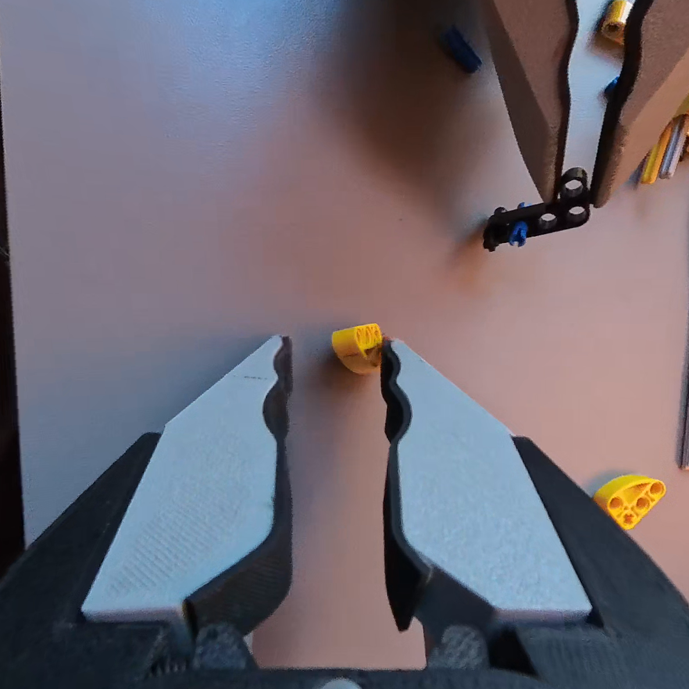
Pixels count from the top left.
* **pixel (385, 317) z-depth:** 162 millimetres.
* **depth of pixel (48, 552):** 67 millimetres.
* **pixel (470, 138) distance from lens:** 171 millimetres.
* **pixel (665, 170) minus pixel (268, 560) depth:** 105 millimetres.
* **distant one of pixel (528, 485), pixel (104, 7):** Pixel (104, 7).
* **pixel (470, 138) to pixel (528, 485) straight line:** 132 millimetres.
